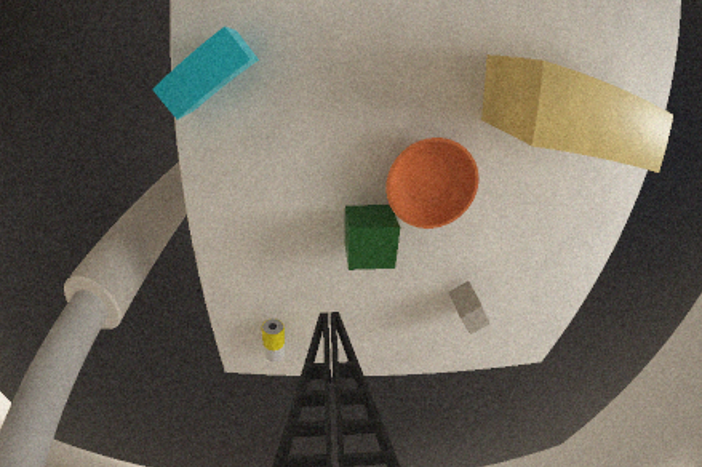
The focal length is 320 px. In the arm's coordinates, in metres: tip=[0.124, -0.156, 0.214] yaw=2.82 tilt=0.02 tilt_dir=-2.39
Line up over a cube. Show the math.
Cube: pixel (371, 237)
Going straight down, the gripper lands at: (321, 181)
Error right in the picture ≈ 0.039 m
Error up in the picture ≈ -0.034 m
Picture right, in the arm's axes = (cos(yaw), sin(yaw)) = (cos(2.82), sin(2.82)) = (-0.949, 0.316)
Picture up, in the arm's axes = (-sin(yaw), cos(yaw)) = (-0.316, -0.949)
Move = error right · picture right + error up · picture up = 0.039 · (-0.949, 0.316) + (-0.034) · (-0.316, -0.949) = (-0.026, 0.045) m
Goal = tip + move = (0.124, -0.156) + (-0.026, 0.045) = (0.098, -0.111) m
Length of the move = √((-0.026)² + 0.045²) = 0.052 m
Lined up before moving (within 0.02 m)? 0.052 ≥ 0.02, so no
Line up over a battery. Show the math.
Battery: pixel (274, 339)
Going straight down, the gripper lands at: (321, 181)
Error right in the picture ≈ -0.061 m
Error up in the picture ≈ -0.171 m
Picture right, in the arm's axes = (cos(yaw), sin(yaw)) = (cos(2.82), sin(2.82)) = (-0.949, 0.316)
Picture up, in the arm's axes = (-sin(yaw), cos(yaw)) = (-0.316, -0.949)
Move = error right · picture right + error up · picture up = -0.061 · (-0.949, 0.316) + (-0.171) · (-0.316, -0.949) = (0.112, 0.143) m
Goal = tip + move = (0.124, -0.156) + (0.112, 0.143) = (0.236, -0.013) m
Length of the move = √(0.112² + 0.143²) = 0.182 m
Lined up before moving (within 0.02 m)? 0.182 ≥ 0.02, so no
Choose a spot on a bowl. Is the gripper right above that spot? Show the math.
Bowl: pixel (432, 183)
Going straight down, the gripper lands at: (321, 181)
Error right in the picture ≈ 0.097 m
Error up in the picture ≈ -0.001 m
Picture right, in the arm's axes = (cos(yaw), sin(yaw)) = (cos(2.82), sin(2.82)) = (-0.949, 0.316)
Picture up, in the arm's axes = (-sin(yaw), cos(yaw)) = (-0.316, -0.949)
Move = error right · picture right + error up · picture up = 0.097 · (-0.949, 0.316) + (-0.001) · (-0.316, -0.949) = (-0.092, 0.032) m
Goal = tip + move = (0.124, -0.156) + (-0.092, 0.032) = (0.032, -0.124) m
Length of the move = √((-0.092)² + 0.032²) = 0.097 m
Lined up (within 0.02 m)? 0.097 ≥ 0.02, so no
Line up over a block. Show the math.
Block: pixel (205, 72)
Going straight down, the gripper lands at: (321, 181)
Error right in the picture ≈ -0.075 m
Error up in the picture ≈ 0.102 m
Picture right, in the arm's axes = (cos(yaw), sin(yaw)) = (cos(2.82), sin(2.82)) = (-0.949, 0.316)
Picture up, in the arm's axes = (-sin(yaw), cos(yaw)) = (-0.316, -0.949)
Move = error right · picture right + error up · picture up = -0.075 · (-0.949, 0.316) + 0.102 · (-0.316, -0.949) = (0.039, -0.120) m
Goal = tip + move = (0.124, -0.156) + (0.039, -0.120) = (0.163, -0.276) m
Length of the move = √(0.039² + (-0.120)²) = 0.126 m
Lined up before moving (within 0.02 m)? 0.126 ≥ 0.02, so no
